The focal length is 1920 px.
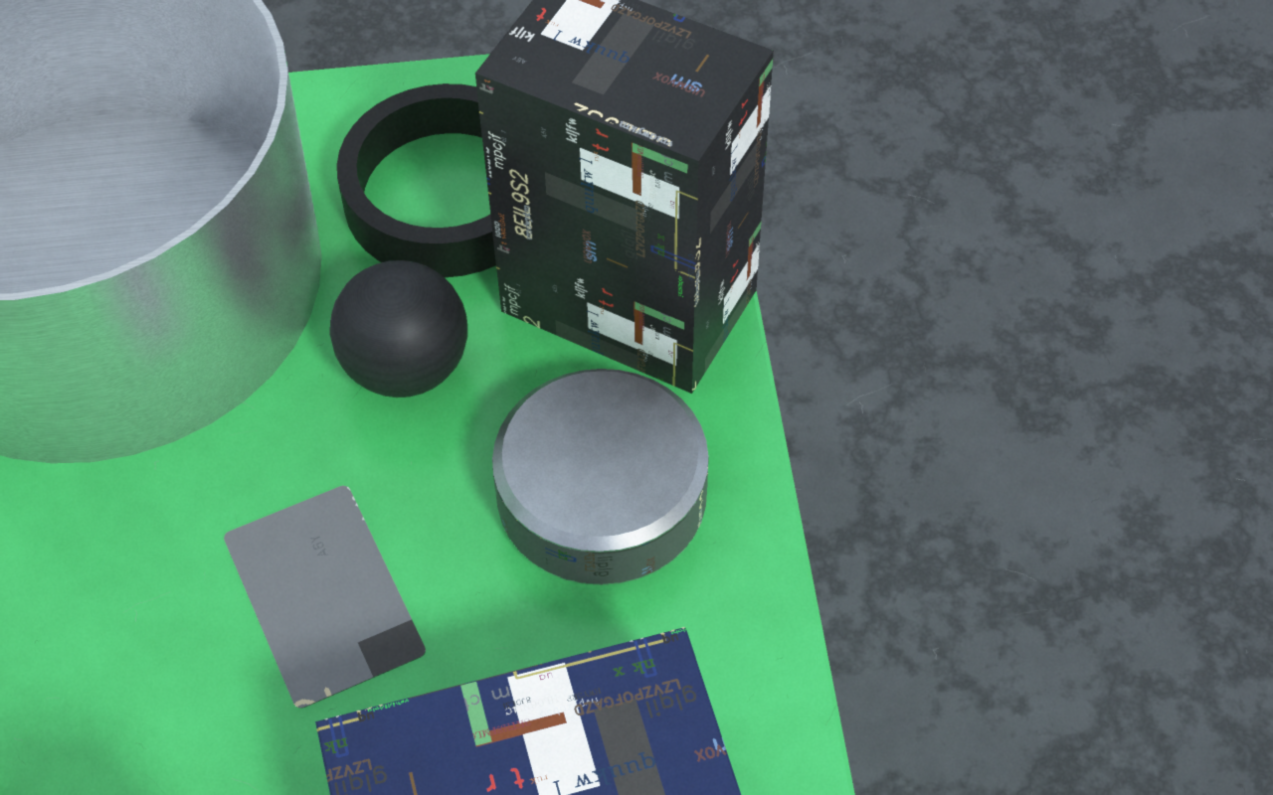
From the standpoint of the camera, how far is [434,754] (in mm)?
642

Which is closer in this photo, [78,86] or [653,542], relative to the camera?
[653,542]

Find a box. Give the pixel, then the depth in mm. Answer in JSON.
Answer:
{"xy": [626, 179], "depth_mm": 717}

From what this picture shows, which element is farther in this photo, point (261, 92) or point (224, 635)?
point (261, 92)

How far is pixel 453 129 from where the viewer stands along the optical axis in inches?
35.11

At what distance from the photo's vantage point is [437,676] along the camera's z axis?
0.738 meters

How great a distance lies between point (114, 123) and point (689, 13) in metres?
1.053

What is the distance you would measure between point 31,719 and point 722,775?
274mm

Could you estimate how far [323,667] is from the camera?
739mm

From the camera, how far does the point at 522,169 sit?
745mm

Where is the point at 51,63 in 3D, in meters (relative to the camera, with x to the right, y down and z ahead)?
(-0.264, -0.151, 0.866)

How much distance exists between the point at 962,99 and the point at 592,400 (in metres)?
1.125

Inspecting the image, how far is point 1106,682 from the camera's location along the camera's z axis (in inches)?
57.82

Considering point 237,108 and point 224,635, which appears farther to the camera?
point 237,108

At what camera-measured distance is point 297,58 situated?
1844 millimetres

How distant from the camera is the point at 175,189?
2.858 feet

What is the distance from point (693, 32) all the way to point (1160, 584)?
0.929 m

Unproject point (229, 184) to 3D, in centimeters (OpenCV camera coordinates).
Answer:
(-18.5, -9.7, 87.3)
